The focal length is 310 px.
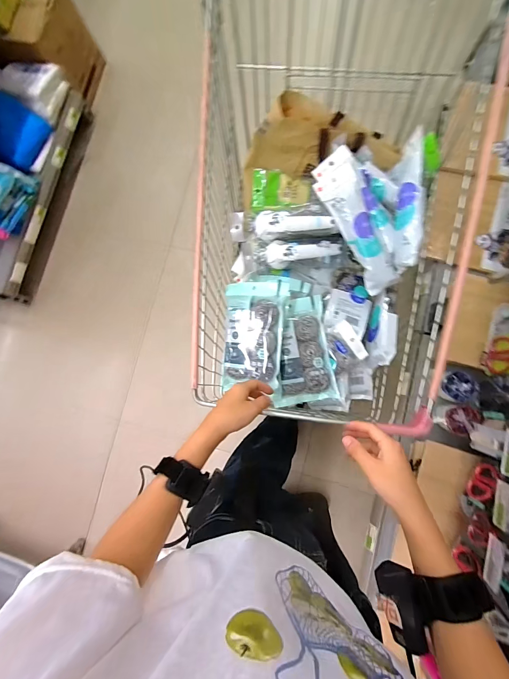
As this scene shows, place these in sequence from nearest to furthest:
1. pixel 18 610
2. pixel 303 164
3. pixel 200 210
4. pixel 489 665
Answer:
pixel 18 610 < pixel 489 665 < pixel 200 210 < pixel 303 164

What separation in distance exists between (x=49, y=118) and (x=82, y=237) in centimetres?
49.0

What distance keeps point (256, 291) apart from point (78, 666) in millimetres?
611

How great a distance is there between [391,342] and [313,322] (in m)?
0.18

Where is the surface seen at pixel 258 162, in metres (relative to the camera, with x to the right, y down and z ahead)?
(0.011, -0.468, 0.809)

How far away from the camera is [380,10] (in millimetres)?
542

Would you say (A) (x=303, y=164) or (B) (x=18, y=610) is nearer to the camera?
(B) (x=18, y=610)

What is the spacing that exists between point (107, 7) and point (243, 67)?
1.31 metres

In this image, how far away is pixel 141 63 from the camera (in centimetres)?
146.6

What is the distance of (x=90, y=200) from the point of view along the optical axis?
1551mm

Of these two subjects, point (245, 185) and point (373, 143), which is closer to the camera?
point (373, 143)

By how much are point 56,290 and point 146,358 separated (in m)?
0.64

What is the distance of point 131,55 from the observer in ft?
4.75

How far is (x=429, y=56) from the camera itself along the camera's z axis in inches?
23.20

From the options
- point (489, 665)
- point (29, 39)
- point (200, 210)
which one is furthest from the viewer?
point (29, 39)

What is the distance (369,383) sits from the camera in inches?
30.56

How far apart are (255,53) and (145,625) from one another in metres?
0.91

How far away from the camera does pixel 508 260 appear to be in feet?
3.43

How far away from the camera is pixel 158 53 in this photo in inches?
57.63

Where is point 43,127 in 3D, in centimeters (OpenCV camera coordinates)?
(-90.0, -90.2, 130.4)

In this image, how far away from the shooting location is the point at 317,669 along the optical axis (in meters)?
0.20

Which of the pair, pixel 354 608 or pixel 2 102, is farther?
pixel 2 102

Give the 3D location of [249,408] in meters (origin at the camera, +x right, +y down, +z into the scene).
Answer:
(-0.007, 0.096, 0.427)
